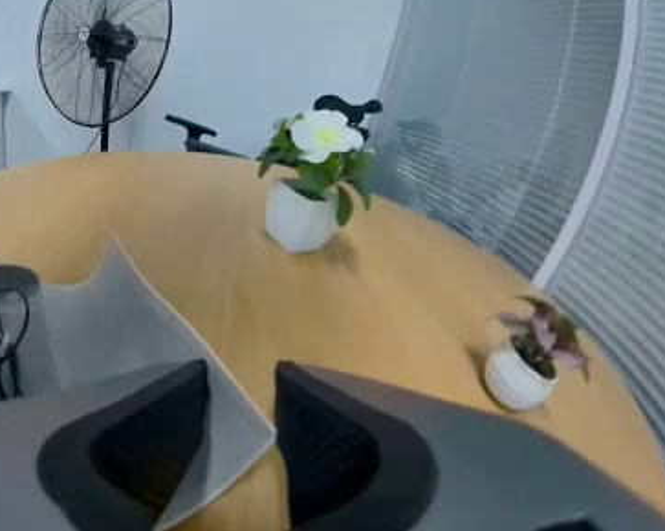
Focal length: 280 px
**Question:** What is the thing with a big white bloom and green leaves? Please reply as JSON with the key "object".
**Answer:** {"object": "potted flower"}

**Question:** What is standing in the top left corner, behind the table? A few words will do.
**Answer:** A black pedestal fan

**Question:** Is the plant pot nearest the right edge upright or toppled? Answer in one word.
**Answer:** Upright

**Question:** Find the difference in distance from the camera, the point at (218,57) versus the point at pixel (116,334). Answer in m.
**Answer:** 0.950 m

